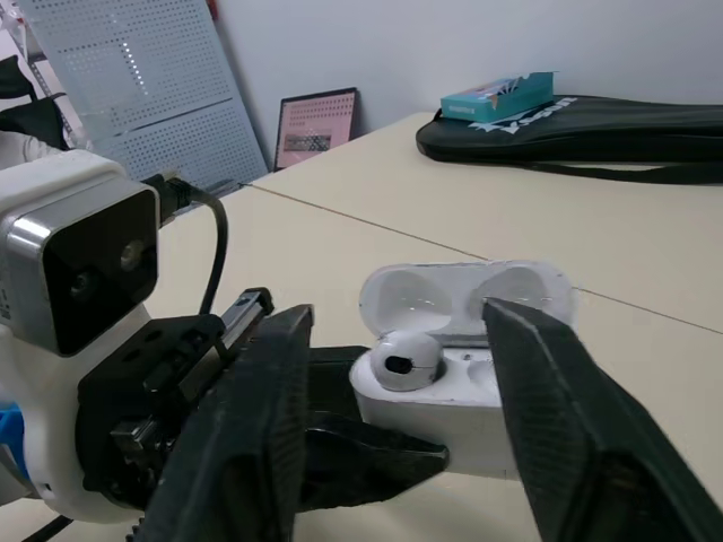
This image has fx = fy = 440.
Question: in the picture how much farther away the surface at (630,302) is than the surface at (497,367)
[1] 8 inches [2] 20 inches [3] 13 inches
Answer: 1

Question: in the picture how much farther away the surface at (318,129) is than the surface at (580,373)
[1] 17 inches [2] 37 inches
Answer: 2

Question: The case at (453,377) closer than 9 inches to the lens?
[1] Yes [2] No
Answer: 1

